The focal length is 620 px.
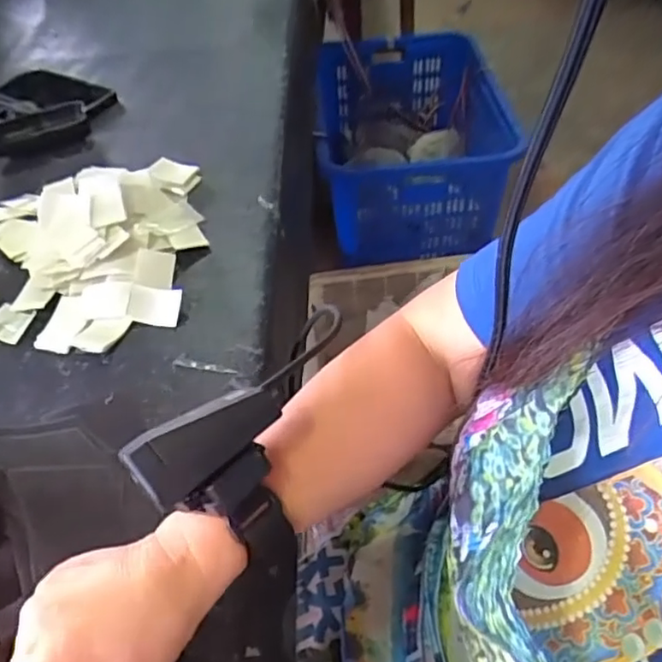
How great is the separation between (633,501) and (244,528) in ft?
0.551

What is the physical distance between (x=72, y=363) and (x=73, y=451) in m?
0.093

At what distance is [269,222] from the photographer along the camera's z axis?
0.568 m

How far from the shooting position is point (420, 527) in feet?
1.650

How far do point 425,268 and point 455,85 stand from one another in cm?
66.0

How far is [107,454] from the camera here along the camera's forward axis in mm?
404

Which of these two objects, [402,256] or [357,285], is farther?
[402,256]

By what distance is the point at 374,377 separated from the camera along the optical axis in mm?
326

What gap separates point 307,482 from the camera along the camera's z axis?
1.009 ft

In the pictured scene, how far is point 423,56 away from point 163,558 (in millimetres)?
1742

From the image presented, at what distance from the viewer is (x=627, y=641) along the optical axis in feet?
0.735

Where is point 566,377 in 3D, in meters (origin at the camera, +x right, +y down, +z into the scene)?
(0.092, 0.018, 0.241)

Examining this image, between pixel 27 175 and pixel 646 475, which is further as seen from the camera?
pixel 27 175

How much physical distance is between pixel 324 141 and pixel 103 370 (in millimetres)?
987

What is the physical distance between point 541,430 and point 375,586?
12.07 inches

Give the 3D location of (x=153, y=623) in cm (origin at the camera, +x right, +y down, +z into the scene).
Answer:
(-7.8, 12.8, 26.9)

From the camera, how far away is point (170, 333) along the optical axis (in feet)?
1.591

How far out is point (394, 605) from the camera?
1.622 ft

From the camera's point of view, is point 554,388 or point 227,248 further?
point 227,248

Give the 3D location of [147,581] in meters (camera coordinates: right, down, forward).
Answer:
(-0.081, 0.111, 0.273)

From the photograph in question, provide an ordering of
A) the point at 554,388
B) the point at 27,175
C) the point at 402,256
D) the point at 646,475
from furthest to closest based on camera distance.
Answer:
the point at 402,256
the point at 27,175
the point at 554,388
the point at 646,475

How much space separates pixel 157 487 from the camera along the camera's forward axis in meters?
0.264

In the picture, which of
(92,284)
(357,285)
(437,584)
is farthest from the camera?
(357,285)
